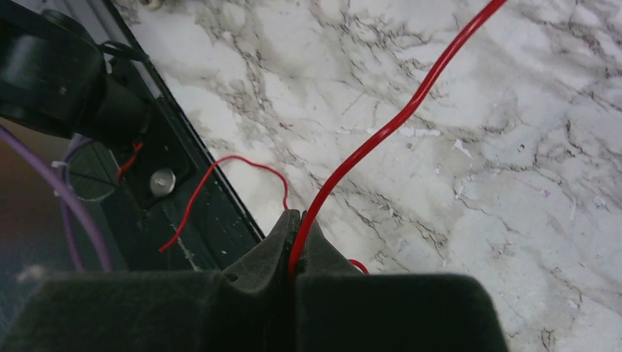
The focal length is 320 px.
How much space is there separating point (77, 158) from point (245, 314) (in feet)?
1.378

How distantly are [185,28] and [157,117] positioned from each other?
116 millimetres

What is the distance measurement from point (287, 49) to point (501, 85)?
20.1 centimetres

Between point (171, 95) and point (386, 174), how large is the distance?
0.257 m

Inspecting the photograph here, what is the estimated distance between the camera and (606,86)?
237 mm

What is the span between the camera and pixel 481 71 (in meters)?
0.266

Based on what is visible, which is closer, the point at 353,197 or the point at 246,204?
the point at 353,197

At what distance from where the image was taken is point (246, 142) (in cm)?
31.3

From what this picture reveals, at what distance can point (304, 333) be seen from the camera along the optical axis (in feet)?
0.098

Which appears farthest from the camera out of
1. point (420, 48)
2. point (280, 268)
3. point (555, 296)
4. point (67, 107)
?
point (420, 48)

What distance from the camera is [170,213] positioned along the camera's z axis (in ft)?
1.034

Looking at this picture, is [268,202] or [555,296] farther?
[268,202]

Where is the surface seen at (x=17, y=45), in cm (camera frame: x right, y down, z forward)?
(-20.5, -9.2, 21.9)

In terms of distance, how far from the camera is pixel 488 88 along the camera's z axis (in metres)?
0.261

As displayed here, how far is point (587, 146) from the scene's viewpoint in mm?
232

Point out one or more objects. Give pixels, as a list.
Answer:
- cable [382,131]

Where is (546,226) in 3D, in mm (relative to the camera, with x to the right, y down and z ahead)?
(169, 35, 227)

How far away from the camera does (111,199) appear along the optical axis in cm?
34.0
